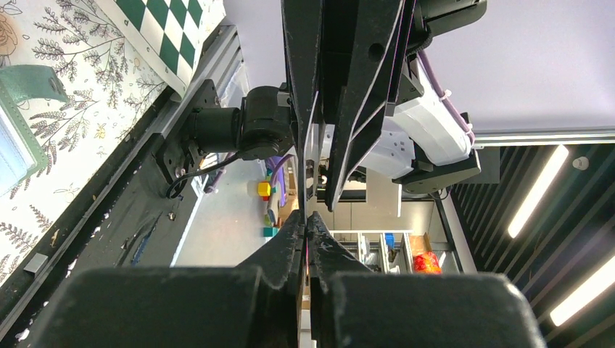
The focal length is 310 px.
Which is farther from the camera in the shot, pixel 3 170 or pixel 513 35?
pixel 513 35

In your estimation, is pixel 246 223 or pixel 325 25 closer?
pixel 325 25

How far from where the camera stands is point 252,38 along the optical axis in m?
0.661

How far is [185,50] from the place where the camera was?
42.6 centimetres

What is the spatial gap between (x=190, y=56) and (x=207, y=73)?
6.0 centimetres

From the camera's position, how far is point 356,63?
5.80 inches

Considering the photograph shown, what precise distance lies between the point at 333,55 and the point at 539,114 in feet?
2.680

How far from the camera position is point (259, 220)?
2.602ft

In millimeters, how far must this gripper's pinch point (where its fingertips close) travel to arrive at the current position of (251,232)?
597

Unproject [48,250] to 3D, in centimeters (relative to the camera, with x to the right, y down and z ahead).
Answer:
(-18.9, 5.3, 22.4)

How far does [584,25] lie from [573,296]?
292.5cm

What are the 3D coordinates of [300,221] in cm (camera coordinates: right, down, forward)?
(-0.3, 1.8, 12.6)

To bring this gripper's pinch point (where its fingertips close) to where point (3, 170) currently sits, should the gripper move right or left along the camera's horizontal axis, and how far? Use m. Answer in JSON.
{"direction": "left", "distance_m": 0.186}

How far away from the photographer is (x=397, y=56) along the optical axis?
0.175m

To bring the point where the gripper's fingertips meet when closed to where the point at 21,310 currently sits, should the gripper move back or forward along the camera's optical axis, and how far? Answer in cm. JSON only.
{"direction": "forward", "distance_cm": 5.4}

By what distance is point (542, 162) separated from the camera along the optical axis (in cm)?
296.9

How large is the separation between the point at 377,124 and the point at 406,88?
0.128 meters

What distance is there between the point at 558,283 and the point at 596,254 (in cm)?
46.4

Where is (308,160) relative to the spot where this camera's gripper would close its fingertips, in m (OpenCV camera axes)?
(0.002, -0.027, 0.011)

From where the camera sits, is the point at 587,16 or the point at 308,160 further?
the point at 587,16

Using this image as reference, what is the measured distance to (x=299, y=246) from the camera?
0.323 ft

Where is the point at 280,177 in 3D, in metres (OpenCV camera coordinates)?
(-0.081, 0.000, 0.883)

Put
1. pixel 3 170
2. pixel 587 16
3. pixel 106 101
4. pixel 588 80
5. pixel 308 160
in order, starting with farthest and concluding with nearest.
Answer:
pixel 588 80 > pixel 587 16 > pixel 106 101 > pixel 3 170 > pixel 308 160

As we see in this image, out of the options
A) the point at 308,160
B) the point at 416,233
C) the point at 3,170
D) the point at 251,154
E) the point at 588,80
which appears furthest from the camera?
the point at 416,233

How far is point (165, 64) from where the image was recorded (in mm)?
376

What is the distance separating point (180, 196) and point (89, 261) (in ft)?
0.498

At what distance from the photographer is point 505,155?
3.423 m
